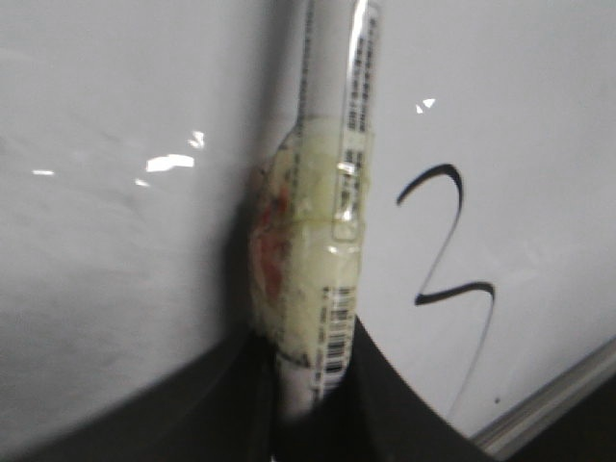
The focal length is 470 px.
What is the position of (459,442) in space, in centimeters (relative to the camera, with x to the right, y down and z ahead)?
(2.1, 3.2, 6.6)

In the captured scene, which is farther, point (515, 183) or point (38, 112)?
point (515, 183)

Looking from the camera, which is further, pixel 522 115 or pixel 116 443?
pixel 522 115

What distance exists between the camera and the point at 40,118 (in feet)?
0.279

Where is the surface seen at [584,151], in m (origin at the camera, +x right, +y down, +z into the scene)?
(0.104, -0.023, 0.181)

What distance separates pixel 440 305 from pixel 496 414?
71mm

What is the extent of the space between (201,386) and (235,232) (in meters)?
0.038

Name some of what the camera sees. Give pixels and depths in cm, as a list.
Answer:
- barcoded barrel [333, 192]: 7.7 cm

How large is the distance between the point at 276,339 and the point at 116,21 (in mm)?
65

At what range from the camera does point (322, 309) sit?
7.9 centimetres

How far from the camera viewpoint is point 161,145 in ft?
0.318

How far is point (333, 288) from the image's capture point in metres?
0.079

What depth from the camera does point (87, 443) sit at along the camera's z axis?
0.338ft

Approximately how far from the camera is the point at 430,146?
0.136m

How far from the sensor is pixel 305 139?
3.11 inches

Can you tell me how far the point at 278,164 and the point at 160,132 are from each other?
2.8 cm

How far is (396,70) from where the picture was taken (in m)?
0.123

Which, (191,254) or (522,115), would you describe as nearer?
(191,254)
